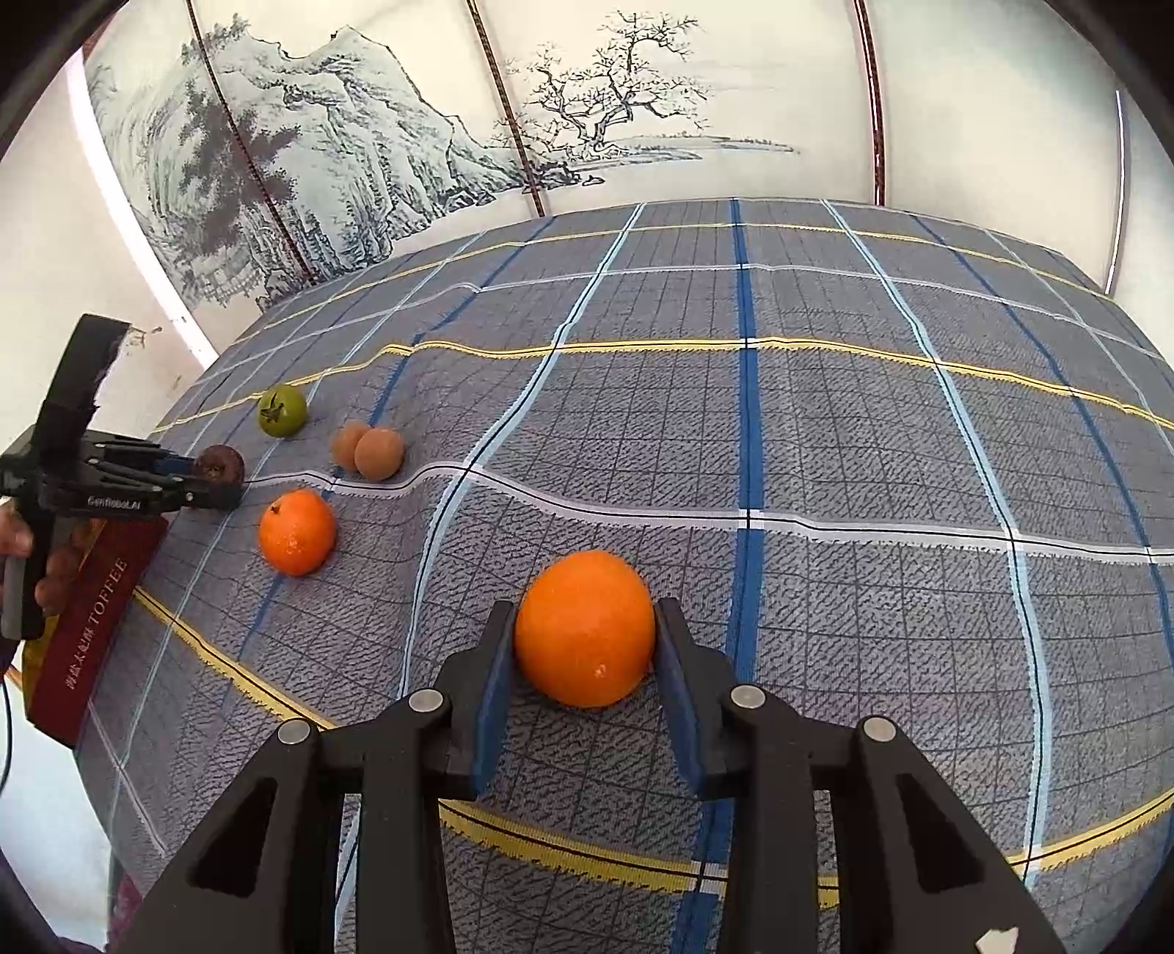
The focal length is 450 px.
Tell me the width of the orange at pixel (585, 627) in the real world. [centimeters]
Best guess: 3 cm.
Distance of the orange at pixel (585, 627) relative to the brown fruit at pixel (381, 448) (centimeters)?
It's about 14 cm.
